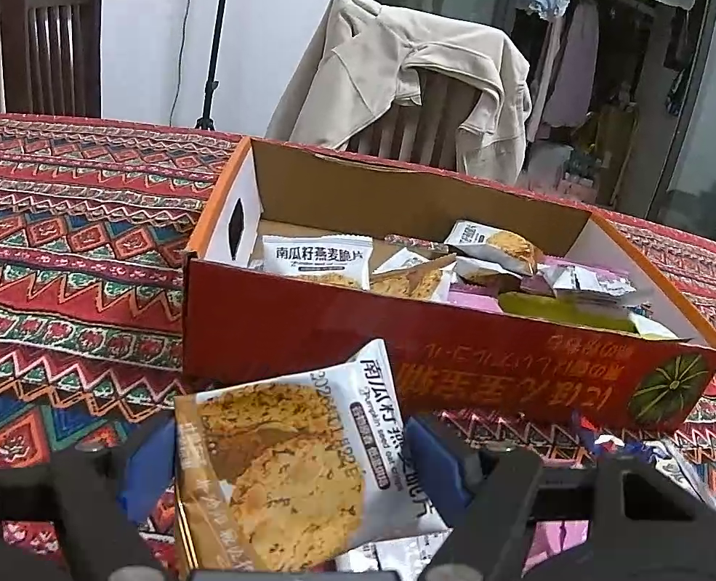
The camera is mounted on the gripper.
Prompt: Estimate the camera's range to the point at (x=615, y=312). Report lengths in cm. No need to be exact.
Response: 29 cm.

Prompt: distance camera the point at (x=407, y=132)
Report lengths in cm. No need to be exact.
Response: 125 cm.

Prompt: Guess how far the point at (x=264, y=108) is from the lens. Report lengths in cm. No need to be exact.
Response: 182 cm.

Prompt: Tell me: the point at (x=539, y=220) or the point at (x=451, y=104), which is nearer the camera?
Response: The point at (x=539, y=220).

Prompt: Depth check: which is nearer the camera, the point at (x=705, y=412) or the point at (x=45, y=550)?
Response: The point at (x=45, y=550).

